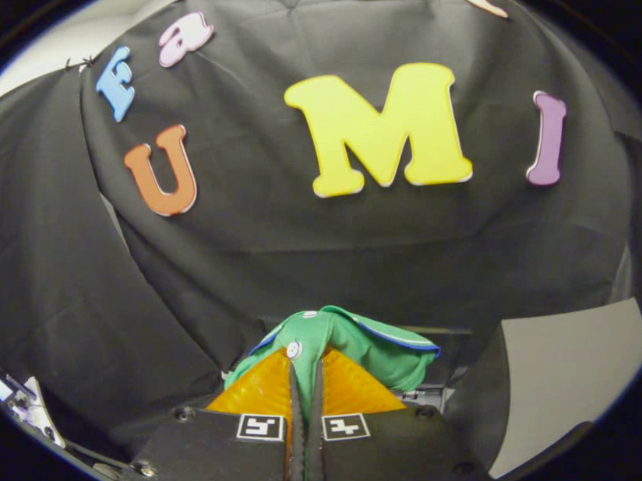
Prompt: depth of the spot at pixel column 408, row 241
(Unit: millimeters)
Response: 601

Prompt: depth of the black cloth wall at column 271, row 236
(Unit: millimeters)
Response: 680

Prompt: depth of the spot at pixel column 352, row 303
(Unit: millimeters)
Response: 762

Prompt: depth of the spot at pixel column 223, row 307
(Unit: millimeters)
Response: 908

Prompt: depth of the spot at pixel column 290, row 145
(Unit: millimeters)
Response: 531

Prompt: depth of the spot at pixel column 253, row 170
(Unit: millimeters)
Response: 585

